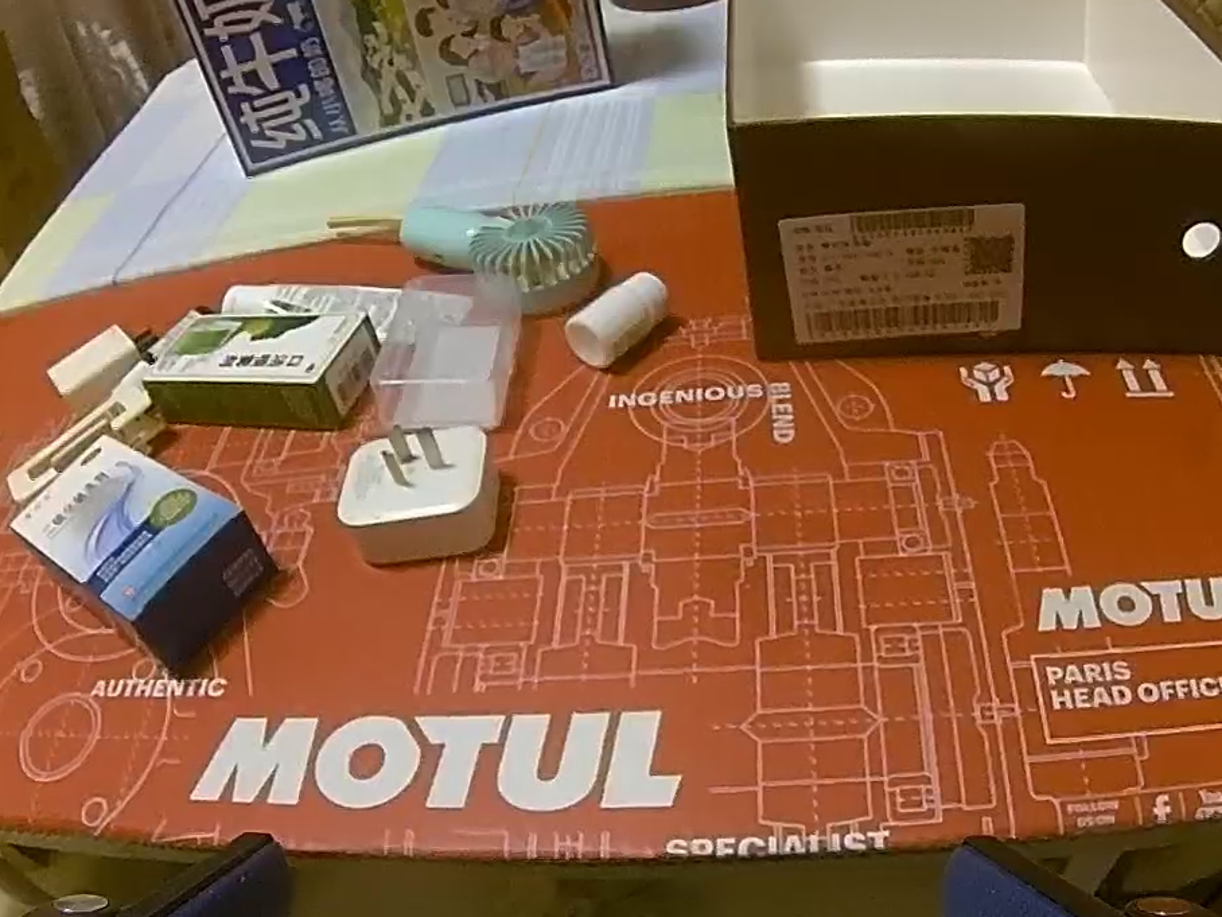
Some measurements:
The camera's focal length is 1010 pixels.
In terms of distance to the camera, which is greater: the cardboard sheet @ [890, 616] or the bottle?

the bottle

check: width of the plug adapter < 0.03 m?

no

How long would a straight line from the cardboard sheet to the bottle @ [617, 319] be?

approx. 0.187 m

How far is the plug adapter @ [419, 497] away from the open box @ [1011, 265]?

approx. 0.257 m

